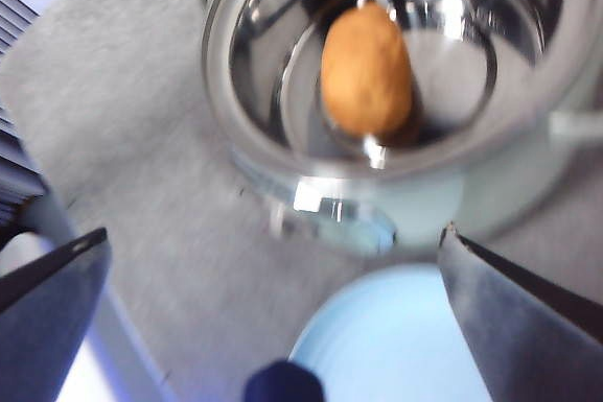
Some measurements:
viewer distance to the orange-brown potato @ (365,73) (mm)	302
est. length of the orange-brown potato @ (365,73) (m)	0.09
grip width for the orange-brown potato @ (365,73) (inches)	2
